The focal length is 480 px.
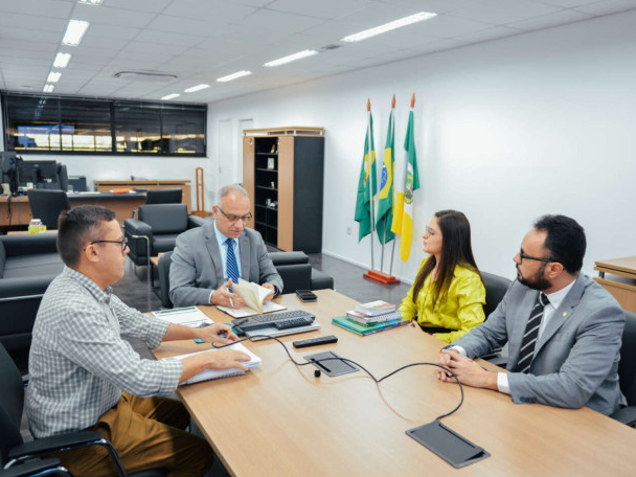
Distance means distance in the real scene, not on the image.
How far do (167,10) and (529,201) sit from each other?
12.4 ft

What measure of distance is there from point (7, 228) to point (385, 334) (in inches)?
302

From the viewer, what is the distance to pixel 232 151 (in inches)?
441

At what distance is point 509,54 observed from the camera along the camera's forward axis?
474 cm

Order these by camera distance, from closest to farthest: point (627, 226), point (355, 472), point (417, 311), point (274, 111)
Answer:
point (355, 472) < point (417, 311) < point (627, 226) < point (274, 111)

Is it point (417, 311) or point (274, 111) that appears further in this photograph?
point (274, 111)

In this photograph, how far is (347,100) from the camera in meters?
7.09

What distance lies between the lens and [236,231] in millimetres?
2826

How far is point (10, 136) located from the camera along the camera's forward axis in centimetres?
1069

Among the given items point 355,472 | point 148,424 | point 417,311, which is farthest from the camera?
point 417,311

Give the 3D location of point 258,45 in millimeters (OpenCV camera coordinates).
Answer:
(-675, -2200, 5437)

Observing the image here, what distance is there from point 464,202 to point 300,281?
7.37 feet

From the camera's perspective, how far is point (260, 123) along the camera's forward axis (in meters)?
9.74

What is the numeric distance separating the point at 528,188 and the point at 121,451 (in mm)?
4245

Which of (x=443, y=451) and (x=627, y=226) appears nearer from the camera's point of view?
(x=443, y=451)

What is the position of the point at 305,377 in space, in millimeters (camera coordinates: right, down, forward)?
(-46, 523, 1801)

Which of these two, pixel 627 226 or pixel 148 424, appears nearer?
pixel 148 424

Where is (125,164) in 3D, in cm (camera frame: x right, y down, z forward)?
(-476, -182, 1171)

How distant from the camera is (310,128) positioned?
7499 mm

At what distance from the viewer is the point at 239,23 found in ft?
14.8

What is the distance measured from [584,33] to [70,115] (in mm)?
10811

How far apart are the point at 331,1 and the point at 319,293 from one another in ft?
7.71

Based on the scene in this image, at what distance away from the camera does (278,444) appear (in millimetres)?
1367
